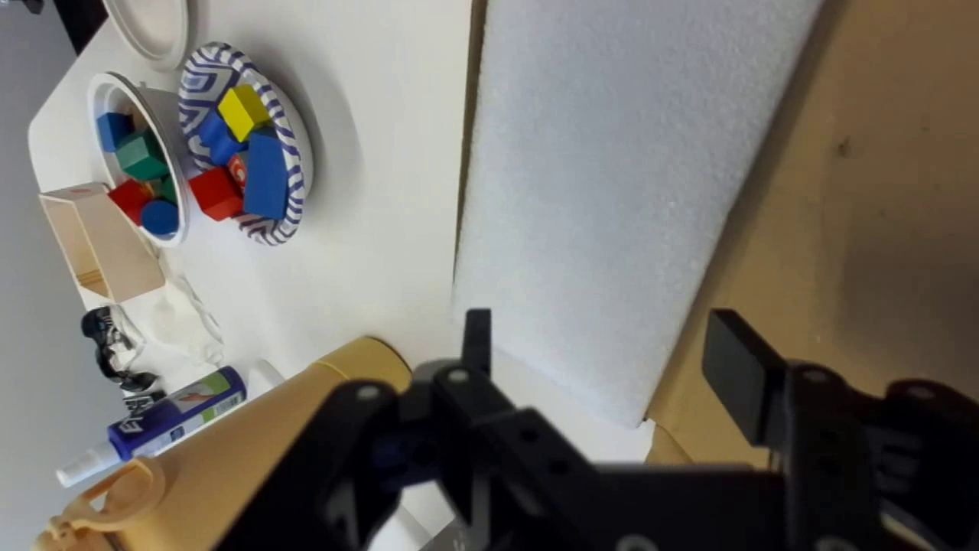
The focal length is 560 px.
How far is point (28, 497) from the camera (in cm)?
134.6
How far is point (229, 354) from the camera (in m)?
0.684
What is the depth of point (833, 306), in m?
0.210
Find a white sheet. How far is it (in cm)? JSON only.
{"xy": [604, 176], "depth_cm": 24.4}
